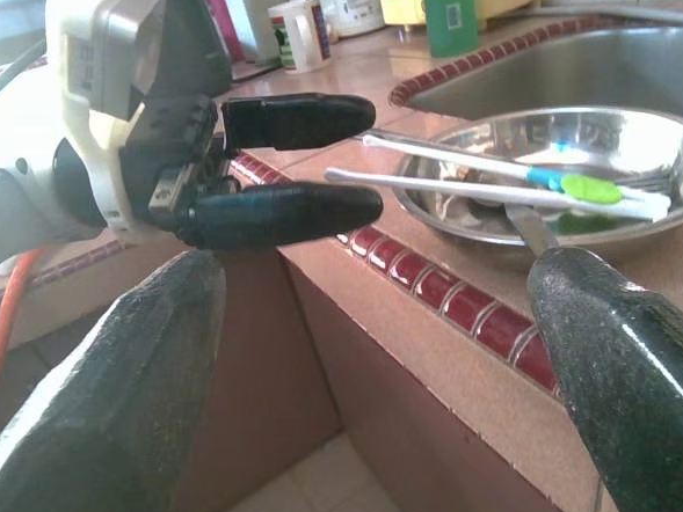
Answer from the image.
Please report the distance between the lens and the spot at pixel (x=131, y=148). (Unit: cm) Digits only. 19.2
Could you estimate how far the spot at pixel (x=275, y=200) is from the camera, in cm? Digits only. 17.5
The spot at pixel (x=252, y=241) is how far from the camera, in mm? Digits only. 183
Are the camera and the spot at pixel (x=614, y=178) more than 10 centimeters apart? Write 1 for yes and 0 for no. 1
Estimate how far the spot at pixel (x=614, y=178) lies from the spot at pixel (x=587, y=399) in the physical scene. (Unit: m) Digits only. 0.197
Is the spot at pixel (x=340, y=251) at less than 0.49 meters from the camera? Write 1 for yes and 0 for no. 1
